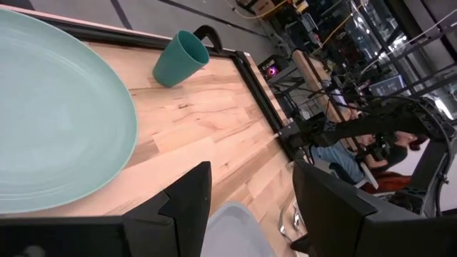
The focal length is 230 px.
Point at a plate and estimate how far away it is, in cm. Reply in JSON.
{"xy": [58, 122], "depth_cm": 30.5}
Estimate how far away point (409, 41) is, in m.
3.920
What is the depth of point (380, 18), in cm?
393.3
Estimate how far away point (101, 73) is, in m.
0.360
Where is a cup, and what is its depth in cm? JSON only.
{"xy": [178, 58], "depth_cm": 42.8}
